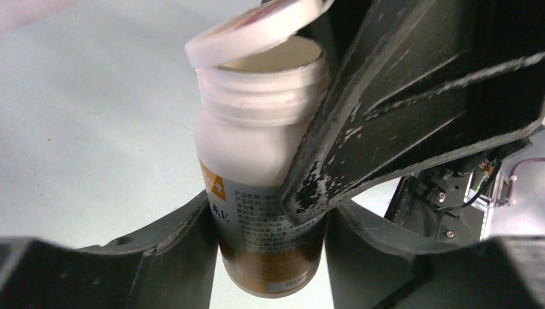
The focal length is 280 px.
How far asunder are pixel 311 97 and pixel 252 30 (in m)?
0.023

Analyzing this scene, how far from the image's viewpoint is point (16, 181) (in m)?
0.352

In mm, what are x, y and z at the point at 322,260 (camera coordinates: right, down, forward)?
(62, 135, 353)

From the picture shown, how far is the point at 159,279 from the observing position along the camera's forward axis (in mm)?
67

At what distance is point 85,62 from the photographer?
0.474m

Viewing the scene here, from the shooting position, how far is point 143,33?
532mm

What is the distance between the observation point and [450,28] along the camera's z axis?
7.0cm

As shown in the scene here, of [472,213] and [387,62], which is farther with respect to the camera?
[472,213]

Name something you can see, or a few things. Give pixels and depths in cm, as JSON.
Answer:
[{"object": "white bottle", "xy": [250, 148], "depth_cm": 7.9}]

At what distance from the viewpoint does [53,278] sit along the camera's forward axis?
0.129ft

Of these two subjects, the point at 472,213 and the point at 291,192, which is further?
the point at 472,213

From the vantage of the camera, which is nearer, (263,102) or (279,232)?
(263,102)

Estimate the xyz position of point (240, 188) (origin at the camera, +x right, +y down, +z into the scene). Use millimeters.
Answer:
(-10, 11, 86)

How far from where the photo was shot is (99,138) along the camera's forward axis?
401 millimetres

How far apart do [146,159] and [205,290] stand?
32.5cm

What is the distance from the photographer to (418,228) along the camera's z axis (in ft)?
1.283

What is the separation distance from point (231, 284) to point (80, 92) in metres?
0.380

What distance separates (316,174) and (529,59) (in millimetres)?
61
